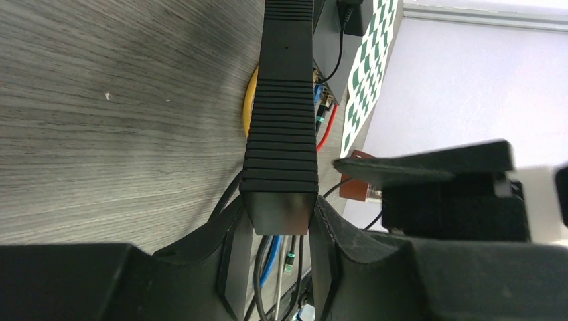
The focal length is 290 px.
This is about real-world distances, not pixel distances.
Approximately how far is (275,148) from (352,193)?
638 millimetres

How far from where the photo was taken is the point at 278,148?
0.361ft

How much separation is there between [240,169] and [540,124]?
83.6 centimetres

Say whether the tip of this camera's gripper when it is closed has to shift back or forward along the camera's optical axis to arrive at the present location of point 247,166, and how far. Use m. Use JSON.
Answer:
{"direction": "back", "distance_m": 0.042}

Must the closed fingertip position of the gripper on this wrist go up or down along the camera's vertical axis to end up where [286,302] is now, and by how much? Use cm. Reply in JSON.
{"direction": "down", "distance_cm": 25.3}

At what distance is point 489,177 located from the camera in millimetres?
205

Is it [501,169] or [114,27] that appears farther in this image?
[501,169]

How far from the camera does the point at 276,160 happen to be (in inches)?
4.23

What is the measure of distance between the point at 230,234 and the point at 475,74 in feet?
3.003

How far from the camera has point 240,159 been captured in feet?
0.841

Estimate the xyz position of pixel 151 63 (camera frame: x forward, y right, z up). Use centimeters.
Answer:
(14.9, -6.9, 5.1)

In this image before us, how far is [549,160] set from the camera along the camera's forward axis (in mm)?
718

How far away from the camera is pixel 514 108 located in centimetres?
74.6

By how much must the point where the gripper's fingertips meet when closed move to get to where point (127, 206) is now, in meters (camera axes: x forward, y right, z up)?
(0.013, -0.085, -0.008)

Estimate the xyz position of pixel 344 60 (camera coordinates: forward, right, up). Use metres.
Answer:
(0.361, 0.076, 0.126)

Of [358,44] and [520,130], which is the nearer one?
[358,44]

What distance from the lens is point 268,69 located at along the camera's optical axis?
132mm

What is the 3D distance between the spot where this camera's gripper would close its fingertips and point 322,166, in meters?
0.368

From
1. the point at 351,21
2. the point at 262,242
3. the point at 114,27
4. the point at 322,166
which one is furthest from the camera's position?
the point at 322,166

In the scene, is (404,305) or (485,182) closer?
(404,305)

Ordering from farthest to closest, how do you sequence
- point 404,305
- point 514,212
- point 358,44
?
point 358,44 > point 514,212 > point 404,305

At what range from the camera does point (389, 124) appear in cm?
86.6

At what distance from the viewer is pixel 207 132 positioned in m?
0.206

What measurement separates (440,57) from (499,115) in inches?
8.76

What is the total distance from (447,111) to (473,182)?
27.36 inches

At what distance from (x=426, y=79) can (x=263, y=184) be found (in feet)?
2.856

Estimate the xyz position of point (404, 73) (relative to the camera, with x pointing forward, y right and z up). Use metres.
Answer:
(0.848, 0.357, 0.257)
